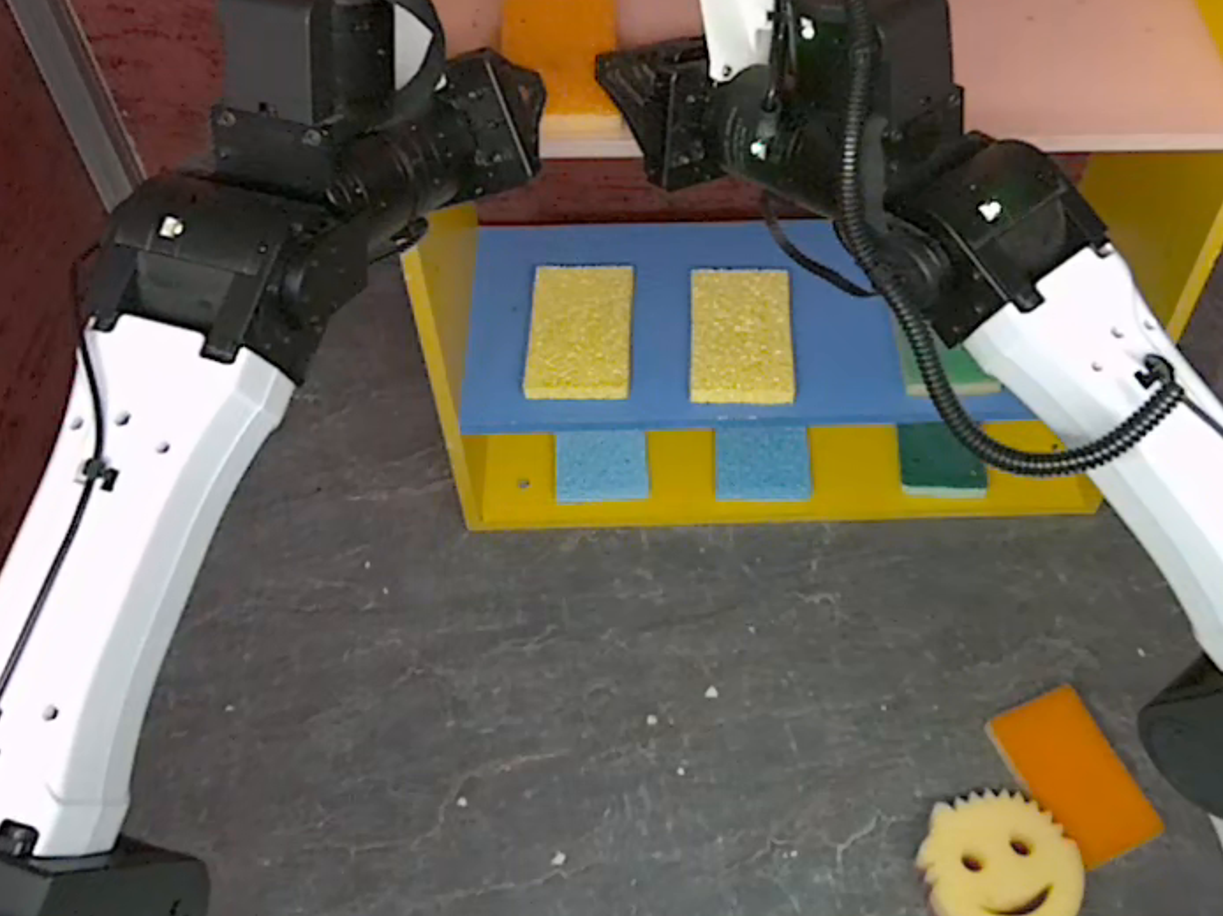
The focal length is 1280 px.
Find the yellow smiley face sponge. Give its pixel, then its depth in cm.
(996, 872), 82.6 cm
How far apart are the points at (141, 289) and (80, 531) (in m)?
0.089
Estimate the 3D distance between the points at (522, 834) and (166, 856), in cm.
44.3
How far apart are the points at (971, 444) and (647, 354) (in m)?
0.461
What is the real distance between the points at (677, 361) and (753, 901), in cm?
37.5
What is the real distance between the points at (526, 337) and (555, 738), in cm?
29.3
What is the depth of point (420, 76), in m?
0.566
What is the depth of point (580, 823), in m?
0.877
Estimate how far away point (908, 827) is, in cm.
87.5
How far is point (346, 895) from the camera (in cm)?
84.8
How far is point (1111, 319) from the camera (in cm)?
53.4
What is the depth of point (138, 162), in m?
1.210
